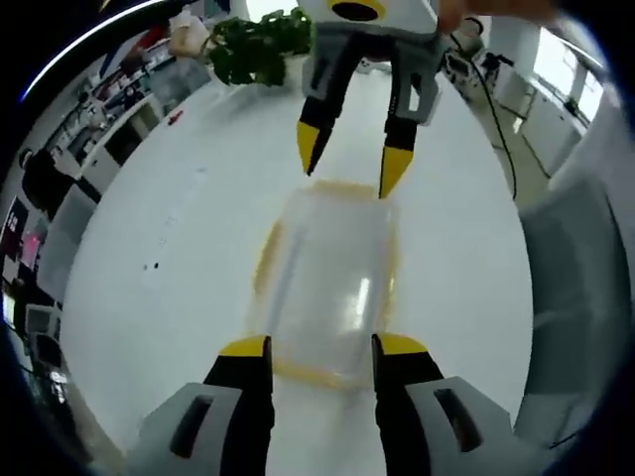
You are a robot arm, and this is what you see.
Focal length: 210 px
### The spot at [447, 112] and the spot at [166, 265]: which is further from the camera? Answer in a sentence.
I think the spot at [447, 112].

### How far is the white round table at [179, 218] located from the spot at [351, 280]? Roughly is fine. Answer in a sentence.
I get 31 cm.

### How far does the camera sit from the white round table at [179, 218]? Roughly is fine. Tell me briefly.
Roughly 31 cm from the viewpoint.

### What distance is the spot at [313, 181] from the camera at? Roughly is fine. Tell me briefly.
Looks like 31 cm.

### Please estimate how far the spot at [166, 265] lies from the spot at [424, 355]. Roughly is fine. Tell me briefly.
Just about 36 cm.

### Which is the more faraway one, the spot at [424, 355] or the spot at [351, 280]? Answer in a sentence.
The spot at [351, 280] is further away.

